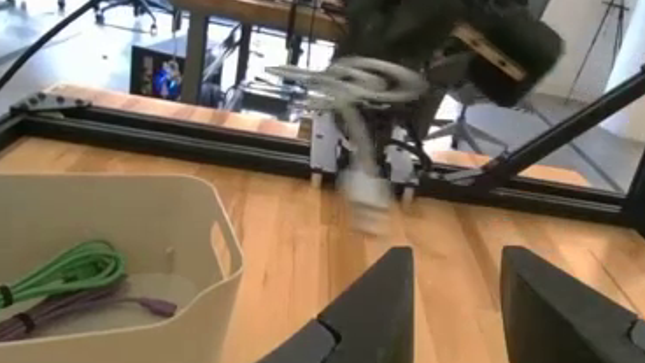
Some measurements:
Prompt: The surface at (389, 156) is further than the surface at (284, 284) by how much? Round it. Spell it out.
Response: twenty-one centimetres

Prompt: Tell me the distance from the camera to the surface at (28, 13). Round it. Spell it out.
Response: four hundred fifty-two centimetres

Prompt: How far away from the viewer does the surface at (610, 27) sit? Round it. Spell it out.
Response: four hundred ten centimetres

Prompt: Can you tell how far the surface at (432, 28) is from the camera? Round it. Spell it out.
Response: thirty centimetres

